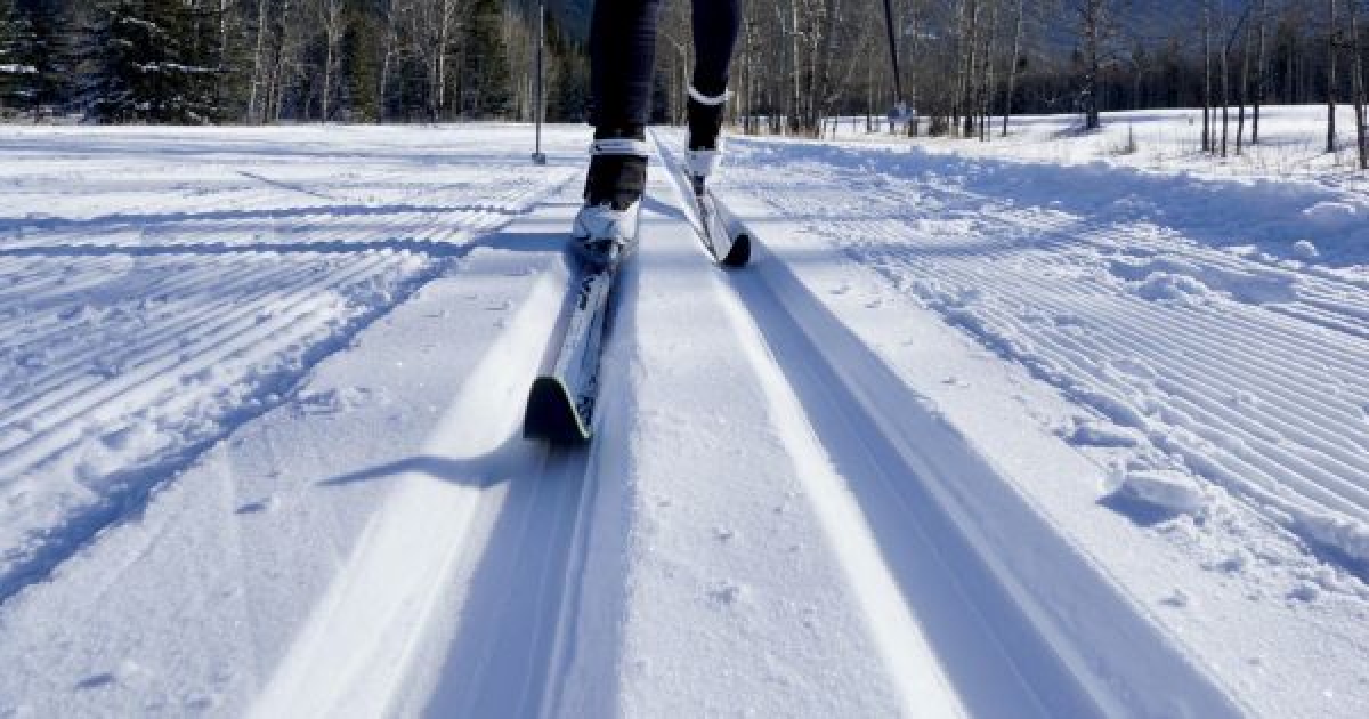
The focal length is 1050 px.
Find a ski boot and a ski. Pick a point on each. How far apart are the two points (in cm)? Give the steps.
Ski boot: at (610, 199), depth ≈ 143.6 cm
Ski: at (573, 366), depth ≈ 101.9 cm
Gap across the image ≈ 22.5 cm
Depth gap = 143.6 − 101.9 = 41.7 cm
Straight-line distance = √(gap across the image² + depth gap²) = √(22.5² + 41.7²) = 47.4 cm
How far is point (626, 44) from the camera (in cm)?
144.6
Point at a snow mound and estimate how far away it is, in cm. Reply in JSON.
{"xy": [1164, 491], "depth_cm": 79.7}
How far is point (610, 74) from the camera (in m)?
1.460
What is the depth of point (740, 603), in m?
0.668
